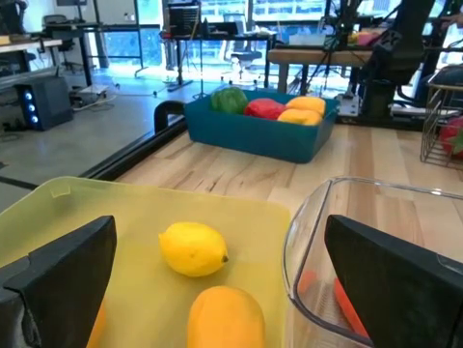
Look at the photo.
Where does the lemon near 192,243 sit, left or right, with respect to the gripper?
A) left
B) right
A)
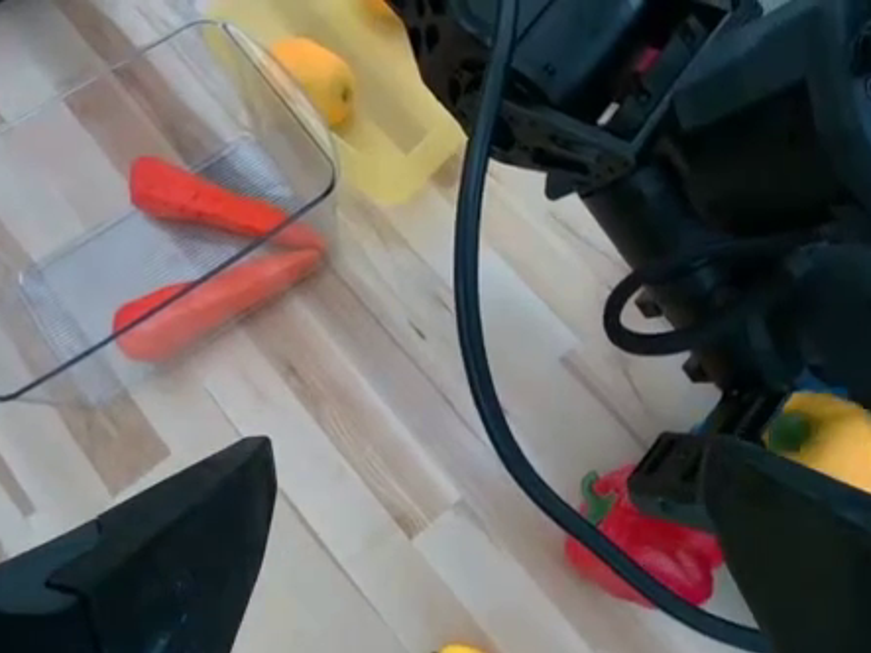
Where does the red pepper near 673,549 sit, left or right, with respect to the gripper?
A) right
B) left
A)
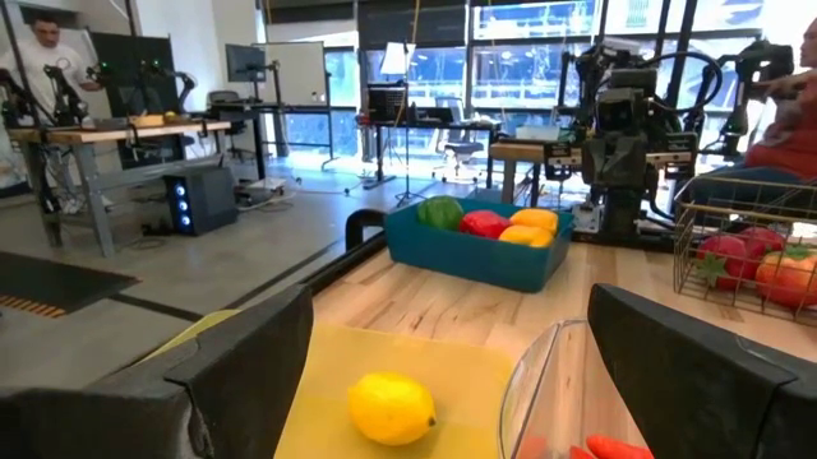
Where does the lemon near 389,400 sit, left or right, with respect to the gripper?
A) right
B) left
B)
